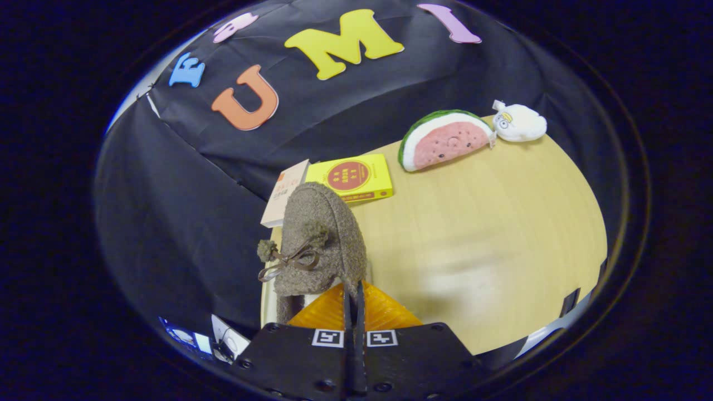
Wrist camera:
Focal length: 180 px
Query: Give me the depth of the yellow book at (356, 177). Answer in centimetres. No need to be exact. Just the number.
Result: 54
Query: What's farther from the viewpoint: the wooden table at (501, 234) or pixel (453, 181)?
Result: pixel (453, 181)
